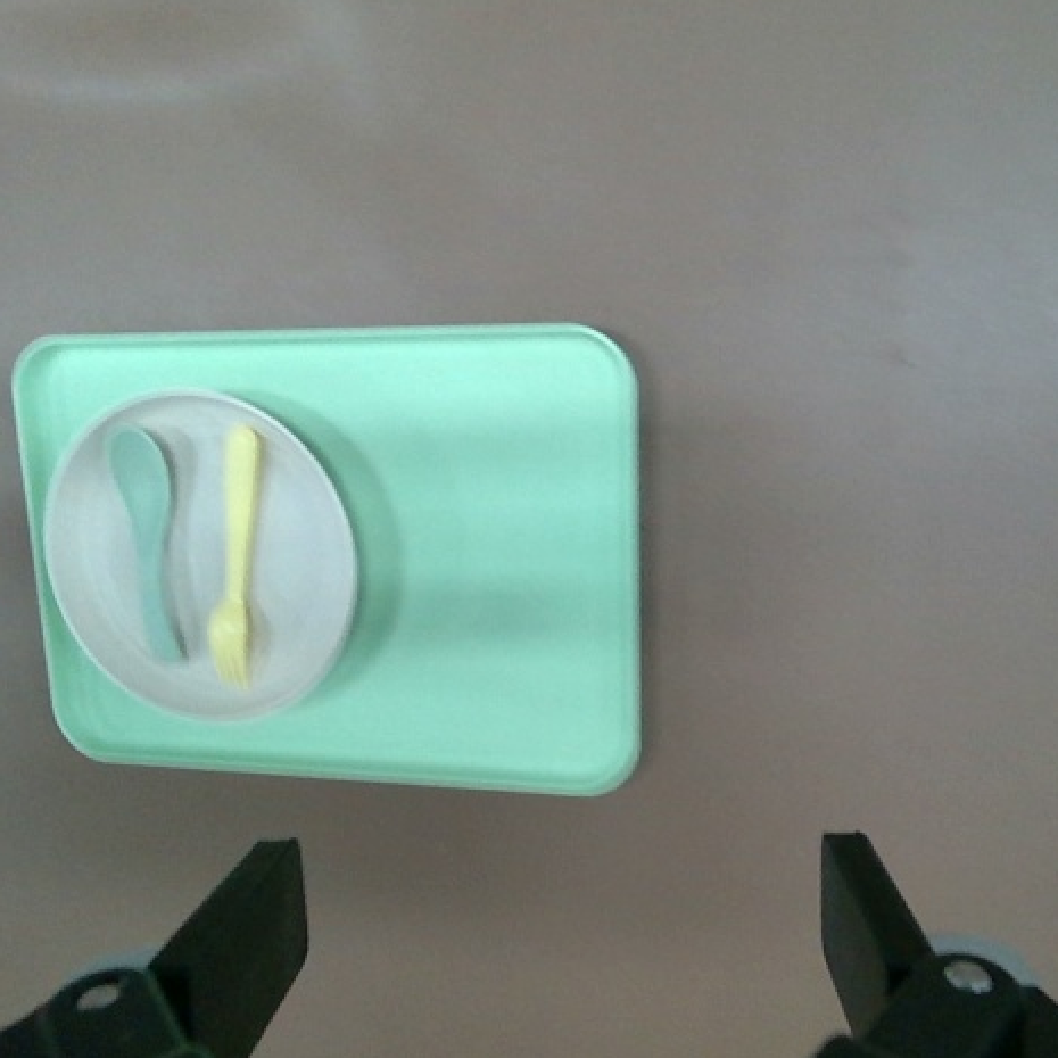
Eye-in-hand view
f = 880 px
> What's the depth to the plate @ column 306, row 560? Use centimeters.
51.9cm, roughly.
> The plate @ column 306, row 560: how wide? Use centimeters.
Maybe 19.0cm.
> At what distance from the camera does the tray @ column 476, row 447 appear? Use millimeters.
The tray @ column 476, row 447 sits about 495mm away.
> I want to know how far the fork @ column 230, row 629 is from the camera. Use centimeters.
52.0cm from the camera.
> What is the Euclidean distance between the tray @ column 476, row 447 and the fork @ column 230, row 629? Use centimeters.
I'd say 18.5cm.
